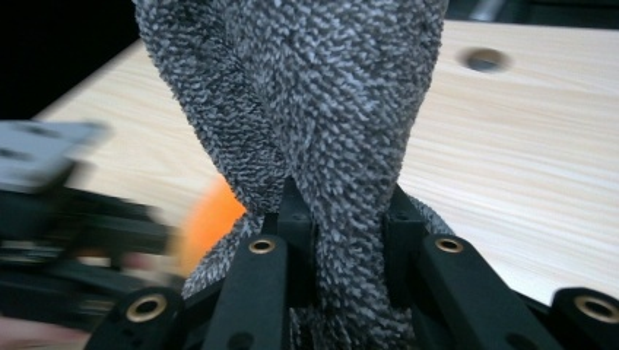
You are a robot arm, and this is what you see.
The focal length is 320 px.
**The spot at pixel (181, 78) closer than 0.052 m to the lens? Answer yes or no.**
no

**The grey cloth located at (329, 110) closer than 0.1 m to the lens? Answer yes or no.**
yes

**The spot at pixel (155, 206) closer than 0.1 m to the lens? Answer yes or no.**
no

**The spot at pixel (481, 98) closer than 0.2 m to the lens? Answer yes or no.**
no

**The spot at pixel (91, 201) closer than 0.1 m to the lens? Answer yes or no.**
no

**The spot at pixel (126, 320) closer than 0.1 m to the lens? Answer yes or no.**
yes

